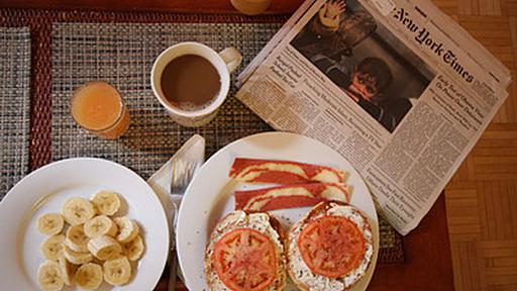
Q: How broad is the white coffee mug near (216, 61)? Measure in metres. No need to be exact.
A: approx. 0.09 m
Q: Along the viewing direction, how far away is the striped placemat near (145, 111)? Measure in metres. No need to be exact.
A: approx. 0.95 m
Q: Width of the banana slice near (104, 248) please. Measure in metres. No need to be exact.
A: approx. 0.03 m
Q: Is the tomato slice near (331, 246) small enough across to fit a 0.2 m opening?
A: yes
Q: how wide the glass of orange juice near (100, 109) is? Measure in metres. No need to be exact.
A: approx. 0.06 m
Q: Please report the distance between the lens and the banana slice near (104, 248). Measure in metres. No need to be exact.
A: approx. 0.87 m
